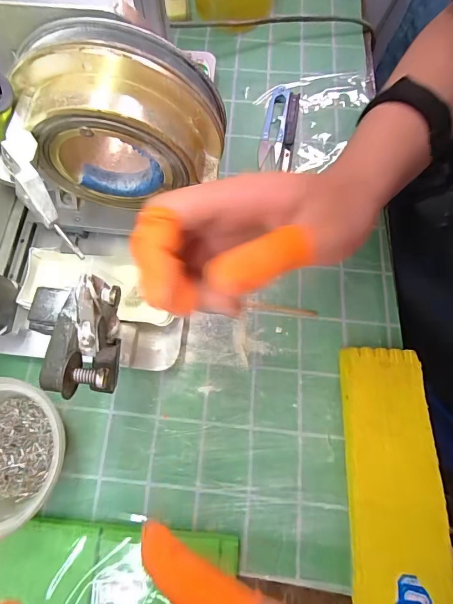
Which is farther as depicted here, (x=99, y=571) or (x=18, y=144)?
(x=99, y=571)

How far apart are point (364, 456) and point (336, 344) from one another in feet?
0.286

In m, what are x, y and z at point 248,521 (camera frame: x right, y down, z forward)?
(0.014, 0.158, 0.294)

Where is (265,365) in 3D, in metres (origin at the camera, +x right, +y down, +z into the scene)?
(0.031, 0.049, 0.318)

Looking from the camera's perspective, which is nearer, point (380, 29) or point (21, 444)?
point (21, 444)

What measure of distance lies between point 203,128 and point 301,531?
29.2cm

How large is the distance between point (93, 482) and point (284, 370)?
0.174 m

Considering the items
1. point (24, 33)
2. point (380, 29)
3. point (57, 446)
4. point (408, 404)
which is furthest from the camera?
point (380, 29)

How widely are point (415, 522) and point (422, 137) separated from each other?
0.268m

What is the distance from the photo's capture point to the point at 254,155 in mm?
369

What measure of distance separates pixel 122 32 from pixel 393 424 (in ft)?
1.007

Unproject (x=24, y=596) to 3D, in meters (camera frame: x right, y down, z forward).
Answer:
(-0.139, 0.194, 0.263)

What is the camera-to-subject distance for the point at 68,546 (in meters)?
0.277

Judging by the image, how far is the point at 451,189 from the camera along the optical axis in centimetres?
27.7

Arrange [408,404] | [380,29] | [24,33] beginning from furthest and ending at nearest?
[380,29]
[408,404]
[24,33]

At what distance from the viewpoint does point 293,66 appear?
0.397 m

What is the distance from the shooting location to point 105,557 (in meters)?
0.274

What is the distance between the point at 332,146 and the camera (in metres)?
0.372

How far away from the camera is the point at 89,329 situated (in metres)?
0.191

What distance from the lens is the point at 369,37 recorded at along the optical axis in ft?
1.363

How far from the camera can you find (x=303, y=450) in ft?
1.006

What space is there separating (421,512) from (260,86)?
0.418 metres
